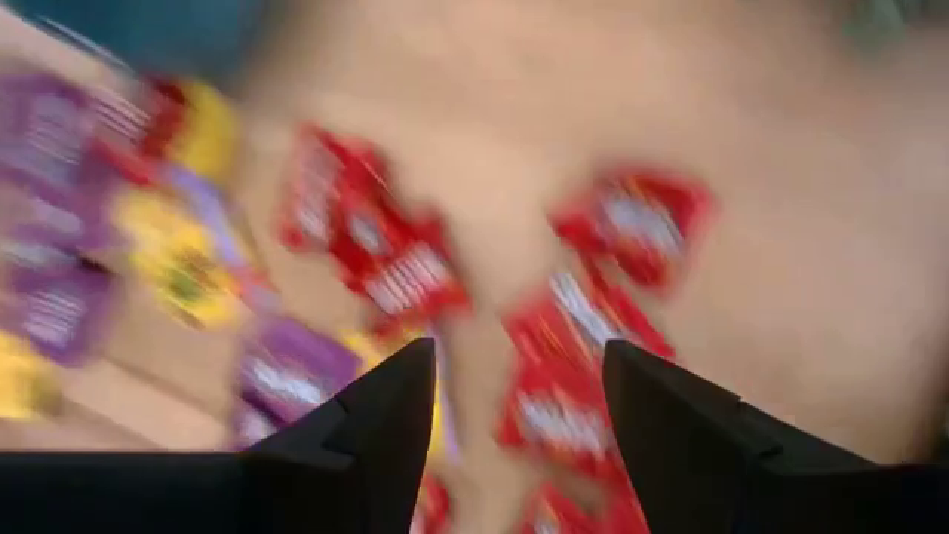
Before grasping the purple packet at pixel (298, 365), does the gripper need to go left?
[A] Yes
[B] No
=> A
Before grasping the red candy packet at pixel (555, 417), does the gripper need to go left?
[A] No
[B] Yes
=> A
Quick one: in the hand's frame, is the purple packet at pixel (298, 365) up or down from the tool line, and how far?
[A] down: 11 centimetres
[B] up: 11 centimetres
=> A
Approach-axis distance from fingertips to the red candy packet at pixel (555, 417), please.
[A] 14 centimetres
[B] 7 centimetres
=> A
To line the tool tip up with the red candy packet at pixel (555, 417), do you move up or down in the image?
[A] up
[B] down
=> B
